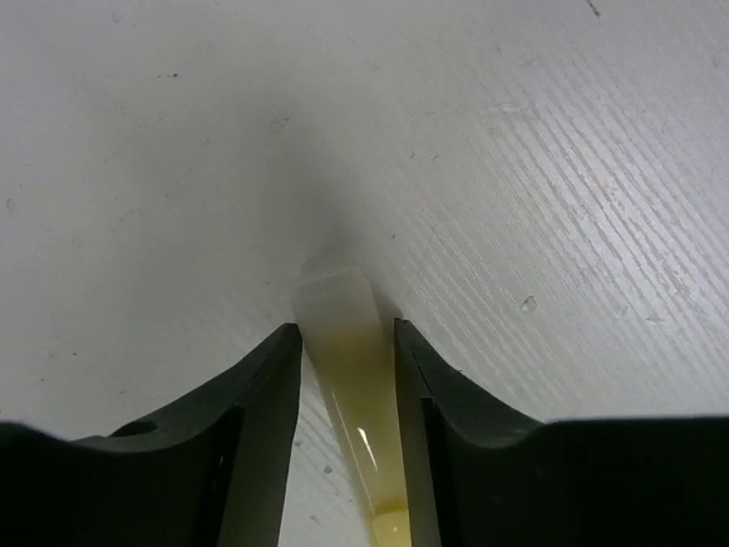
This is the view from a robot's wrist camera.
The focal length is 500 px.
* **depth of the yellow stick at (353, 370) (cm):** 15.1
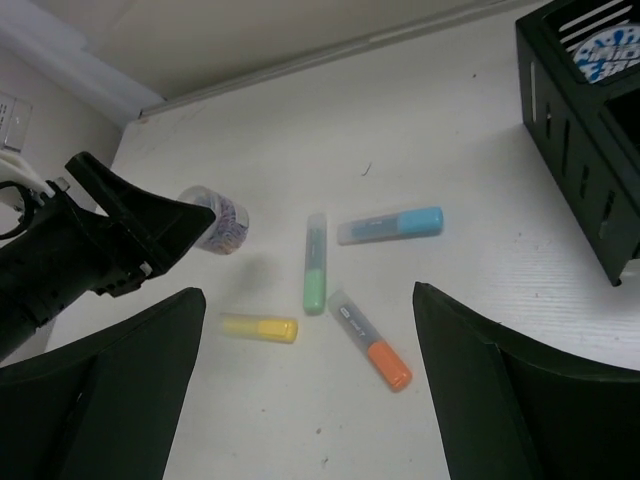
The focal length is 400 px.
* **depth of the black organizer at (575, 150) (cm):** 28.0
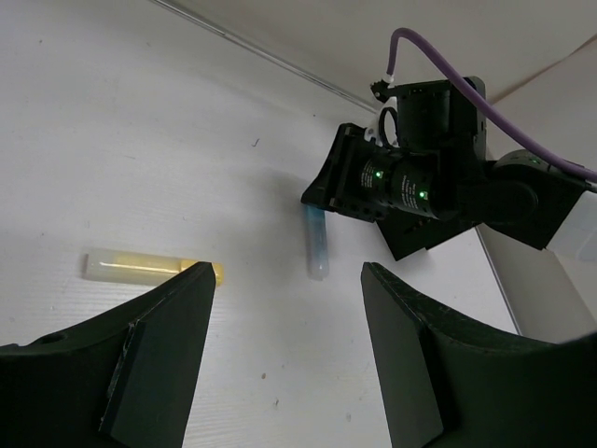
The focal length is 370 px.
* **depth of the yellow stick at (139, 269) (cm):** 31.0
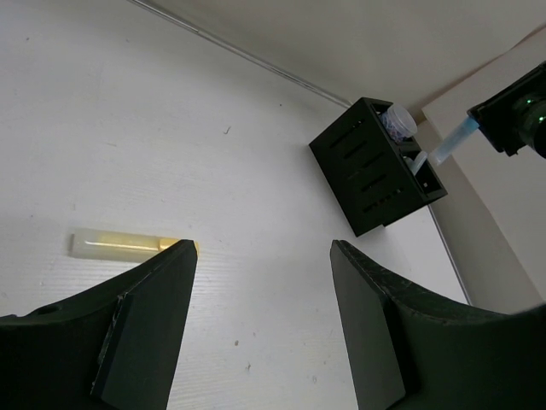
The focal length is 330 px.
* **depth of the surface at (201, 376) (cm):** 30.7
